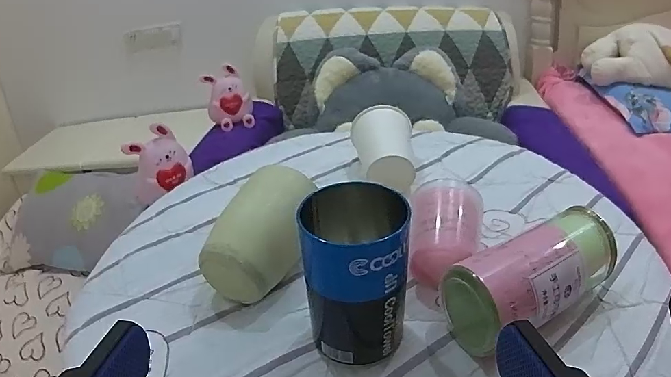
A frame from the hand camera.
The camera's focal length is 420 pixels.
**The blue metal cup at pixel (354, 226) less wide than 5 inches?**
Yes.

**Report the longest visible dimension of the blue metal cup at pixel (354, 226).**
Around 4.6 inches.

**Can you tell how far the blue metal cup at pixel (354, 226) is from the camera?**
Around 10.5 inches.

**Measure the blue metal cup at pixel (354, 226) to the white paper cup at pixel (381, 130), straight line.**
Around 7.8 inches.

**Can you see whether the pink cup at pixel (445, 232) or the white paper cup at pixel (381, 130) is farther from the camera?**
The white paper cup.

